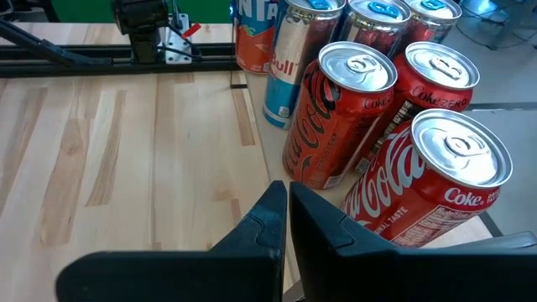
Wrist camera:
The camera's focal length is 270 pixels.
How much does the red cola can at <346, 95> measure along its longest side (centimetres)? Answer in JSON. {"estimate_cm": 12.4}
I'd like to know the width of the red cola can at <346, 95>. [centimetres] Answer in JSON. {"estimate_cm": 5.5}
